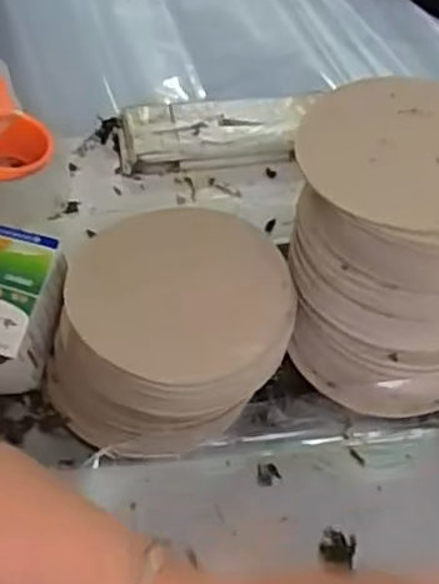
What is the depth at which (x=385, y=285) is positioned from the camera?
0.509 metres

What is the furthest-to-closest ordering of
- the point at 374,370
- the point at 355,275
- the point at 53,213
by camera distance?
the point at 53,213, the point at 374,370, the point at 355,275

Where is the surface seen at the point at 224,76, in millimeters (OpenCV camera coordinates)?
(6, -259, 992)

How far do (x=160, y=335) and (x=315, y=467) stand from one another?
5.67 inches

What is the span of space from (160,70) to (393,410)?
2.108 feet

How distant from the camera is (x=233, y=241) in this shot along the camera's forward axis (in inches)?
22.80

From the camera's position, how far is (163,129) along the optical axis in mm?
736

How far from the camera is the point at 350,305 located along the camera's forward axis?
53.4 centimetres

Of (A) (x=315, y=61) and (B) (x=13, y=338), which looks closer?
(B) (x=13, y=338)

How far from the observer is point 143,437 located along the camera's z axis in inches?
21.91

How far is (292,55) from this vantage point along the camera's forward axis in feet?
3.224

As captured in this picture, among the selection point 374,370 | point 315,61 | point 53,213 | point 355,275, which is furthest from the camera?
point 315,61

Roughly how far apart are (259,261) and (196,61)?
0.511 m

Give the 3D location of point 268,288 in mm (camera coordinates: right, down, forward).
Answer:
(33, -2, 553)

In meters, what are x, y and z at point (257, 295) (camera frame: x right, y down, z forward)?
(0.026, 0.003, 0.552)

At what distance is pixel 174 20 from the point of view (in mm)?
1054

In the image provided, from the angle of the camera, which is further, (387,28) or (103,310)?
(387,28)

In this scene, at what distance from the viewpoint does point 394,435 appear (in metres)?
0.580

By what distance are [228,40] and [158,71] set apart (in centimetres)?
12.1

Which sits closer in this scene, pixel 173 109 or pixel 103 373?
pixel 103 373

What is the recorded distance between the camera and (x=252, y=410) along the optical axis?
23.59 inches

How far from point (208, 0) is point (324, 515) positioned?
0.760 meters

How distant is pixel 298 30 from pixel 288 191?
14.30 inches
